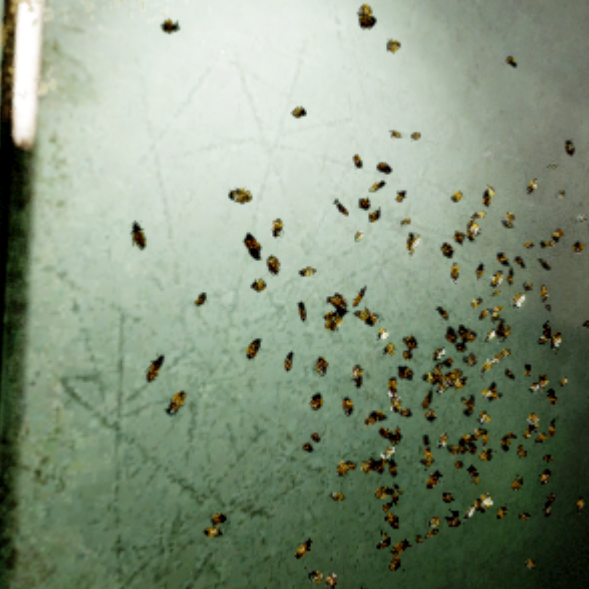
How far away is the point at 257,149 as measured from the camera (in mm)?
961

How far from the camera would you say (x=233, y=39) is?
909mm

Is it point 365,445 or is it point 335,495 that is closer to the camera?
point 335,495

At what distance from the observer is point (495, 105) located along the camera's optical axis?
48.5 inches

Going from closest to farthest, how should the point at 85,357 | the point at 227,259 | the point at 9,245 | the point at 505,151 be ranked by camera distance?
the point at 9,245
the point at 85,357
the point at 227,259
the point at 505,151

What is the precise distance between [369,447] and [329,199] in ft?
1.55

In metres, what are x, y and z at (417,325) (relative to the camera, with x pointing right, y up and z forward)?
(0.23, -0.06, 1.21)

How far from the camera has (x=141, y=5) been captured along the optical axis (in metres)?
0.83

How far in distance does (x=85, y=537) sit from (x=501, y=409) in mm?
897

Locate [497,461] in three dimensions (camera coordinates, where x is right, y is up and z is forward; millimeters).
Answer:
(450, -368, 1424)

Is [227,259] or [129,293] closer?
[129,293]

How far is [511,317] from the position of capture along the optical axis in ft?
4.49

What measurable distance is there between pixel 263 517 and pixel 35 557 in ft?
1.19

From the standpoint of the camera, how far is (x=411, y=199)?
1151 mm

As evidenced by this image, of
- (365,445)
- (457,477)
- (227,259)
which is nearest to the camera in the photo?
(227,259)

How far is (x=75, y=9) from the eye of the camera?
2.58 ft

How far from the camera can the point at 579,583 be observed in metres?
1.71

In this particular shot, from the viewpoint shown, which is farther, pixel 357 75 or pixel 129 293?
pixel 357 75

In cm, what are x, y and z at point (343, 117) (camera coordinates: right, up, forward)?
(8, 29, 104)

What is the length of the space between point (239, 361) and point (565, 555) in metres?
1.16

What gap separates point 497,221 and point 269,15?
2.07 feet

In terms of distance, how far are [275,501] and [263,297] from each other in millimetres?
356

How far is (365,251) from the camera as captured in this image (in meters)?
1.11
